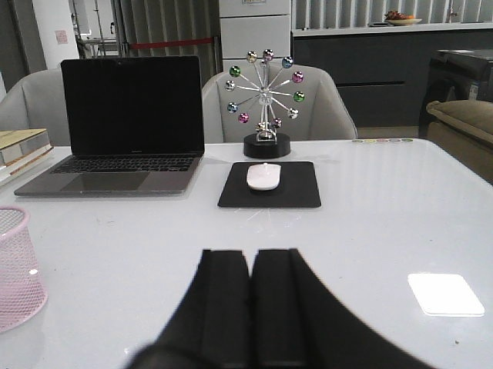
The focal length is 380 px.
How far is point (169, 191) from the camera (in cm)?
64.1
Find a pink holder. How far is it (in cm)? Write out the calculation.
Pixel: (16, 265)
Edge pixels: (23, 210), (23, 322)
Size in the image = 322 - 210 = 112 px
True size ≈ 11.1 cm
Distance = focal length · true size / size in the image = 380 · 11.1 / 112 = 37.7 cm
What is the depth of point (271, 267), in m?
0.107
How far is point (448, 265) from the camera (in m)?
0.432
